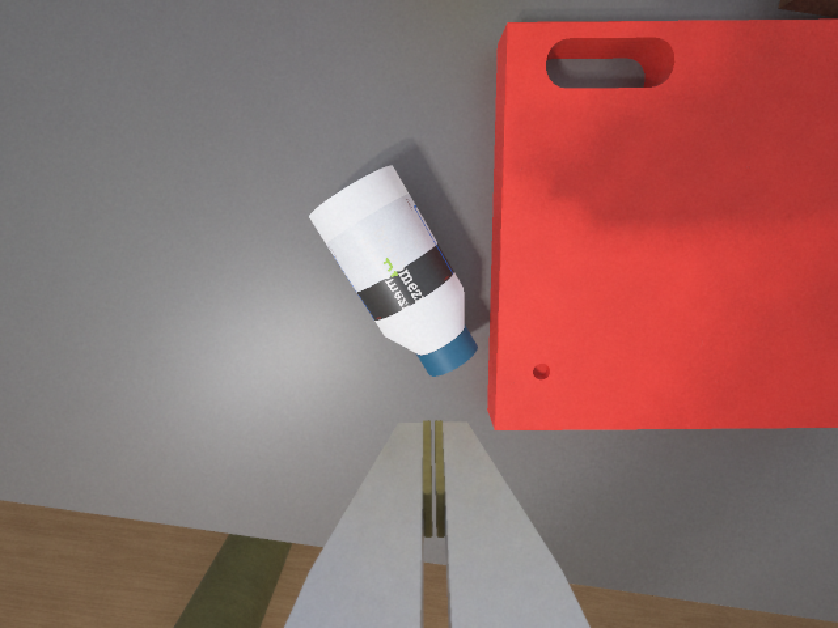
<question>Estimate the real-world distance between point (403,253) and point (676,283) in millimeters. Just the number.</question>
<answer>139</answer>
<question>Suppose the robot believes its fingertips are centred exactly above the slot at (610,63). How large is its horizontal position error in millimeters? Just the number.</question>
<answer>142</answer>
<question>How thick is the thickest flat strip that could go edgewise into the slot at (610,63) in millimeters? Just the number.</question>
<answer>21</answer>
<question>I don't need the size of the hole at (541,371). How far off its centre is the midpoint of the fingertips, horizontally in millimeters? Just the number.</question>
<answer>70</answer>
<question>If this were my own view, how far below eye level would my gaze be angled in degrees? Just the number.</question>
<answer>77</answer>
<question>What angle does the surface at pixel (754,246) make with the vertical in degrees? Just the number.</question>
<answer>90</answer>
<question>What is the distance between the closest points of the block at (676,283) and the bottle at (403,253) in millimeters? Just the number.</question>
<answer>10</answer>
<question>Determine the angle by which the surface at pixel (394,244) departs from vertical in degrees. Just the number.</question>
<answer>73</answer>
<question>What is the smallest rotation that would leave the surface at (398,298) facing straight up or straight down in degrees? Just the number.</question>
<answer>11</answer>
